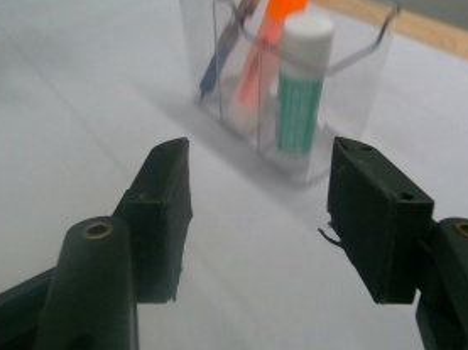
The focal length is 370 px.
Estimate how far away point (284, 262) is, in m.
0.20
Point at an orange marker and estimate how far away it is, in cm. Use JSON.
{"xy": [250, 90], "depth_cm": 22.4}
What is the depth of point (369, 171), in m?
0.08
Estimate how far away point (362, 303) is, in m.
0.18
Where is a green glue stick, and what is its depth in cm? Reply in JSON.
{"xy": [308, 29], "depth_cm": 21.0}
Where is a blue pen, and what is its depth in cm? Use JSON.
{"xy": [222, 51], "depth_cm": 22.9}
